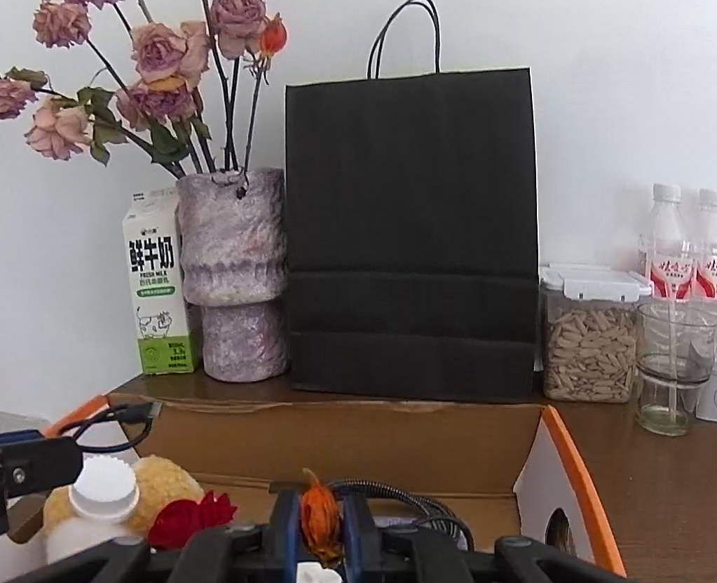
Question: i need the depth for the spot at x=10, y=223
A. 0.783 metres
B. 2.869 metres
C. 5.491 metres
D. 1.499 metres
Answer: A.

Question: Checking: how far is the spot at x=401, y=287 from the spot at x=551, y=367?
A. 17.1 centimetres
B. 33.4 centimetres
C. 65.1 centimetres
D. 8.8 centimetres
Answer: A.

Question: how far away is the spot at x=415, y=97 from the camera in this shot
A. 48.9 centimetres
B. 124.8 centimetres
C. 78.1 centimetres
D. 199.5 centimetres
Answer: A.

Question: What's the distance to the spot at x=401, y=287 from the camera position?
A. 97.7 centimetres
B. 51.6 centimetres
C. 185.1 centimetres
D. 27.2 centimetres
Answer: B.

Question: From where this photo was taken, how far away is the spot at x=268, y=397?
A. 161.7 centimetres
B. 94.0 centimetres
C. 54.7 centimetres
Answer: C.

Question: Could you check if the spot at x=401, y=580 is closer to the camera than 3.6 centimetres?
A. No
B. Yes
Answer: A.

